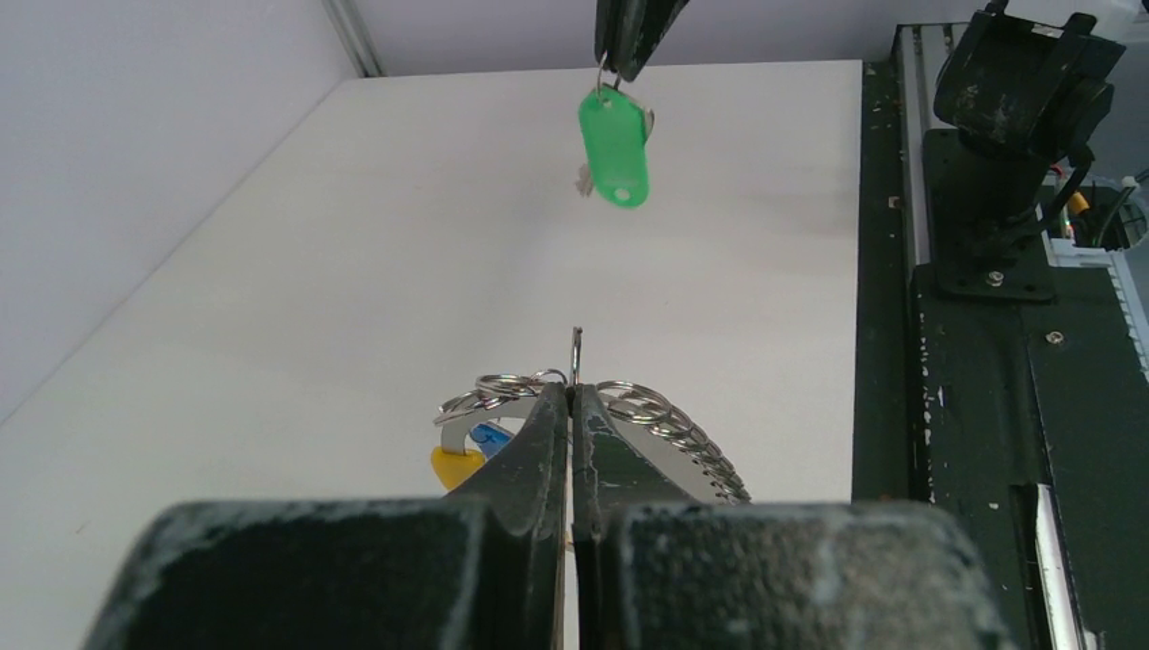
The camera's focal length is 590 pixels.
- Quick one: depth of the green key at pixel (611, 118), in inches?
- Looks like 7.3in.
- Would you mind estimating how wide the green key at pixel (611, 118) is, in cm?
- I'd estimate 2.0cm.
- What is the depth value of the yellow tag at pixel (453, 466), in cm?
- 17.9cm.
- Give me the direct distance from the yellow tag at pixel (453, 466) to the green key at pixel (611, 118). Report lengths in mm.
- I'd say 119mm.
